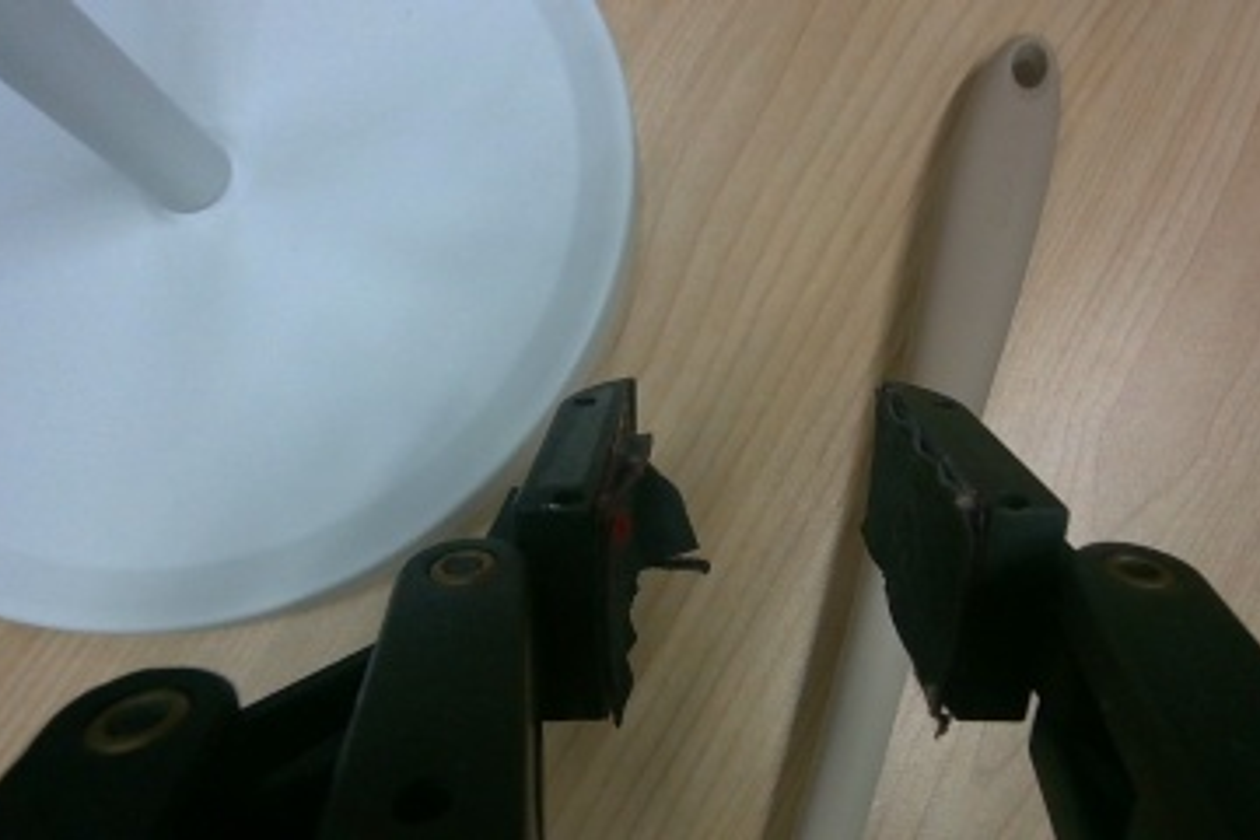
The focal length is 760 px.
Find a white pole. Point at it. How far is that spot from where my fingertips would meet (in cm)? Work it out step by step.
Where the fingertips would meet: at (753, 434), depth ~ 11.2 cm
White pole: at (33, 40), depth ~ 13.0 cm
Forward = object depth - fingertip depth = 13.0 - 11.2 = 1.8 cm
Right of the fingertips ~ -12.2 cm
Down from the fingertips ~ -6.7 cm
Straight-line distance = sqrt(forward**2 + right**2 + down**2) = sqrt(1.8**2 + (-12.2)**2 + (-6.7)**2) = 14.0 cm
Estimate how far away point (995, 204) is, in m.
0.173
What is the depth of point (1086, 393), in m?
0.176
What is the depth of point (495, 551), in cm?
7.5
